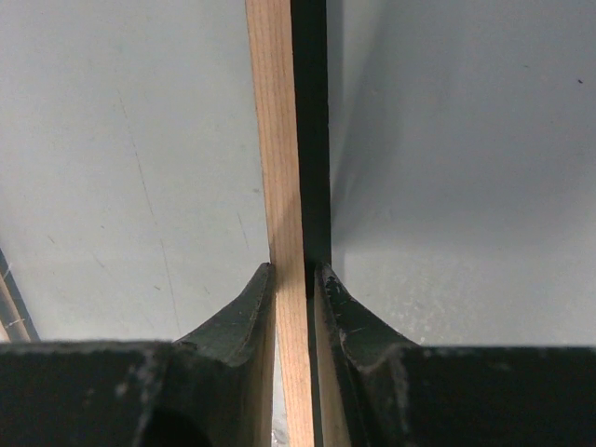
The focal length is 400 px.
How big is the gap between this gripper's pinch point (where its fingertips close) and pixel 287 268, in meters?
0.012

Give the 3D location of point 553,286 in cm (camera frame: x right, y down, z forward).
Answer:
(7.5, 1.8, 11.6)

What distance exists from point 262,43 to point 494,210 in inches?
3.23

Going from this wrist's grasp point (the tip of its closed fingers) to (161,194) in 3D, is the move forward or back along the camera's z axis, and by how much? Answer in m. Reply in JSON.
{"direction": "forward", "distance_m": 0.044}

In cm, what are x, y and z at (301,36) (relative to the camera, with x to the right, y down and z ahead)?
(0.1, -5.2, 11.2)

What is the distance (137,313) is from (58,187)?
9.1 centimetres

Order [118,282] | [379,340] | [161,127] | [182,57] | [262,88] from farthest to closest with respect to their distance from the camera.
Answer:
[118,282]
[161,127]
[182,57]
[262,88]
[379,340]

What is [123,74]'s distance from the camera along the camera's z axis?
0.173 metres

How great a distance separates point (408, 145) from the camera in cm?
12.2

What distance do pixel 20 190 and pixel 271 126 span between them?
0.778 feet

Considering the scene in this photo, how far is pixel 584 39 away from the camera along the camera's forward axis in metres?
0.091

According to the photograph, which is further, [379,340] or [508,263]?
[508,263]

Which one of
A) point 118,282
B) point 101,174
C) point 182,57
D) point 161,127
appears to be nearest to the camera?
point 182,57

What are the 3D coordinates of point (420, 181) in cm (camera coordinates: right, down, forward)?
(3.8, -1.3, 12.5)

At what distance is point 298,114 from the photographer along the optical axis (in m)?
0.118

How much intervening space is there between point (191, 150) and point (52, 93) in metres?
0.097

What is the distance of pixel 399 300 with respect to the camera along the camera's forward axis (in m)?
0.146

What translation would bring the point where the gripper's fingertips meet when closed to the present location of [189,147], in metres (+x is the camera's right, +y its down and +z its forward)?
(-0.045, -0.050, 0.021)

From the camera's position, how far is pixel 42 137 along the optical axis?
22.9 centimetres

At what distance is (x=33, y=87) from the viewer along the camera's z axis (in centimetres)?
21.4

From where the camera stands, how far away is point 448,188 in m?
0.121

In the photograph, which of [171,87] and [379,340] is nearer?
[379,340]

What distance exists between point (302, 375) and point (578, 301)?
0.322 feet

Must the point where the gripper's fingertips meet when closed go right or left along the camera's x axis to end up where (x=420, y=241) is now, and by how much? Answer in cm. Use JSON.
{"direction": "right", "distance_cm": 4.1}

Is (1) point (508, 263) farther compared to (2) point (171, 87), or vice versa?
(2) point (171, 87)

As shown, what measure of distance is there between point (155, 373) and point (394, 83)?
10.7 centimetres

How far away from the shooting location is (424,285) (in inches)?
5.45
